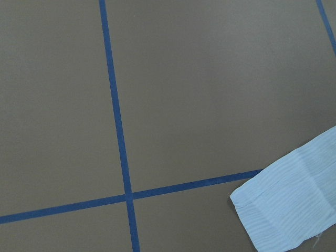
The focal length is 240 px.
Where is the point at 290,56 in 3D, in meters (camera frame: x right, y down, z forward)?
(0.212, -0.123, 0.425)

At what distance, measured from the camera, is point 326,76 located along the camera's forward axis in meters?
0.423

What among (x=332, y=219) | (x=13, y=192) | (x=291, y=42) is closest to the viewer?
(x=13, y=192)

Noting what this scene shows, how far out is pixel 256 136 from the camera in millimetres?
390

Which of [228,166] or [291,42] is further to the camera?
[291,42]

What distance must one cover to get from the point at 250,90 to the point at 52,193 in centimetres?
34.4

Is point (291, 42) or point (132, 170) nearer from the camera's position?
point (132, 170)

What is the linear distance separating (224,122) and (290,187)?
141mm

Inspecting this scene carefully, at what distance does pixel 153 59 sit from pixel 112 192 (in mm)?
221

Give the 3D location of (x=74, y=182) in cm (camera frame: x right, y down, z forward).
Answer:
(-13.6, 8.0, 35.3)

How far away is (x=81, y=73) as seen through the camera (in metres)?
0.388

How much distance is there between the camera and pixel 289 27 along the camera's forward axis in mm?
438

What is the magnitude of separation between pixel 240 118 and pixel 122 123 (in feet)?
0.620

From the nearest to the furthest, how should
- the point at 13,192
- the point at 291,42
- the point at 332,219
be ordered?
the point at 13,192
the point at 332,219
the point at 291,42

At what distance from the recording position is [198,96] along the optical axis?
39.6 cm

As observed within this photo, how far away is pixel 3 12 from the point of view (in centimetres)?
39.8

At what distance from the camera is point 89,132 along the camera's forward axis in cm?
37.0

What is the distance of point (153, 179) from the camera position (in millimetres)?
363

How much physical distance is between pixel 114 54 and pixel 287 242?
0.391 m

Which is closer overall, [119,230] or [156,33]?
[119,230]

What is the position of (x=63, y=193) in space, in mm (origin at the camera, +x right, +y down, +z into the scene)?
(-149, 94, 349)

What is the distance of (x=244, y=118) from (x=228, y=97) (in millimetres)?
44

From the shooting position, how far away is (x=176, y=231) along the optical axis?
35.1 cm
